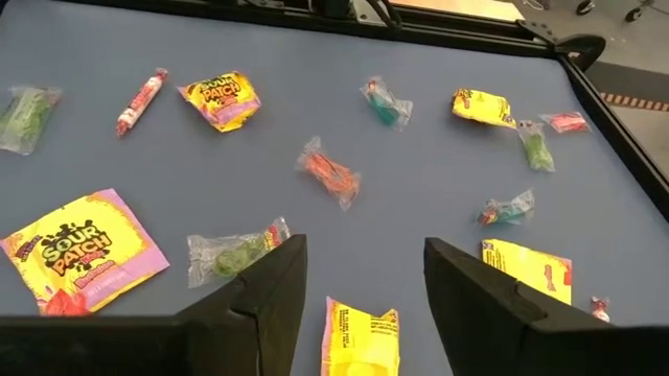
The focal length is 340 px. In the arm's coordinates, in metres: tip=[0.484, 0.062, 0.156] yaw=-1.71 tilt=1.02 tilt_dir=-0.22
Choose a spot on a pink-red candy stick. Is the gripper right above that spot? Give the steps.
Pink-red candy stick: pixel (140, 102)
Where the gripper would land: (324, 349)
Offset right in the image ≈ -0.181 m
Offset up in the image ≈ 0.206 m
Image right, in the arm's axes = (cos(yaw), sin(yaw)) = (cos(-1.71), sin(-1.71)) = (-0.139, -0.990)
Image up, in the arm's axes = (-sin(yaw), cos(yaw)) = (0.990, -0.139)
Move = offset right × image right + offset up × image up = -0.181 × (-0.139, -0.990) + 0.206 × (0.990, -0.139) = (0.229, 0.151) m
New position = tip + move = (0.484, 0.062) + (0.229, 0.151) = (0.713, 0.213) m
Length of the move = √(0.229² + 0.151²) = 0.274 m
Lined up (within 0.02 m)? 0.274 ≥ 0.02, so no
